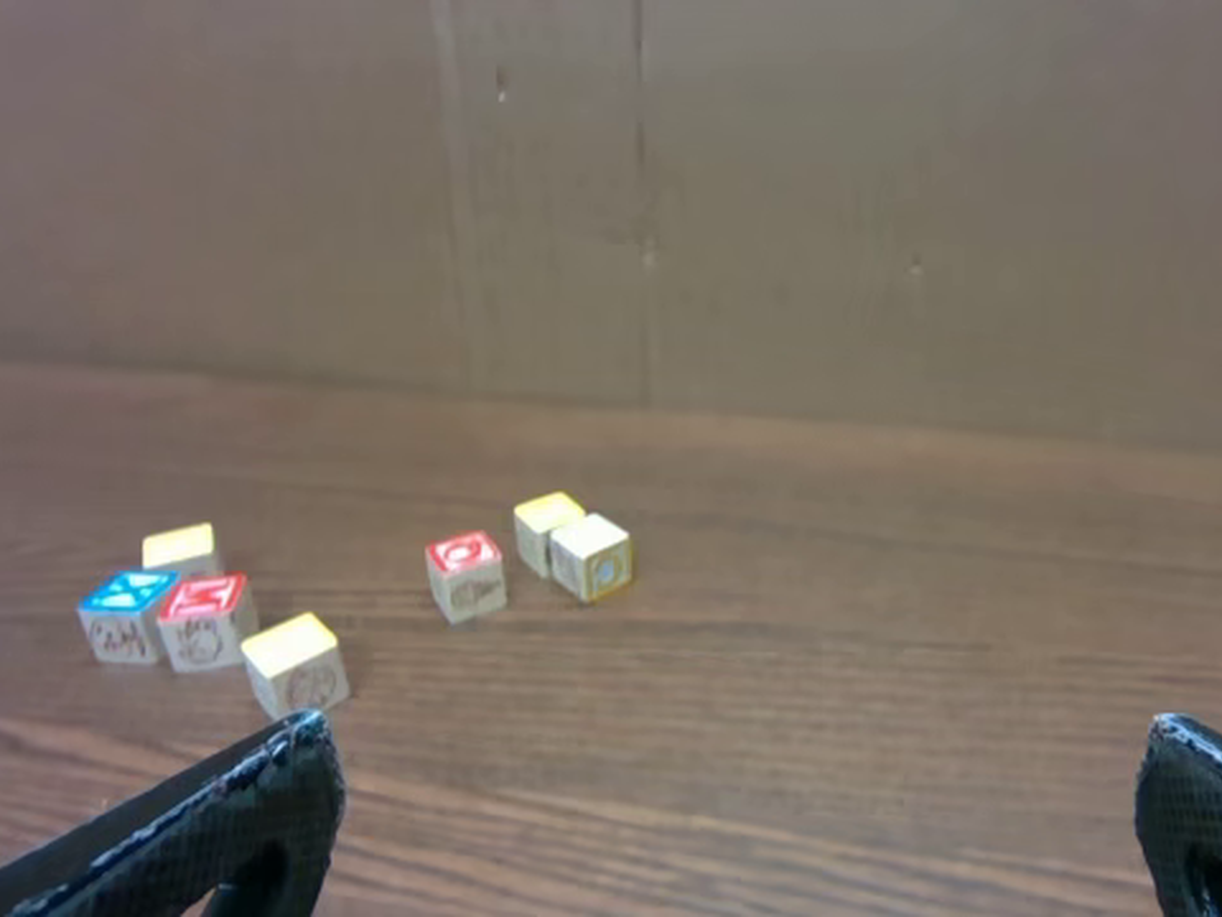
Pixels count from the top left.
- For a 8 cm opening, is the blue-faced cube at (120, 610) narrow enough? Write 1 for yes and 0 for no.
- 1
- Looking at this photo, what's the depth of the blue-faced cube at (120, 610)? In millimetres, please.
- Around 363 mm.
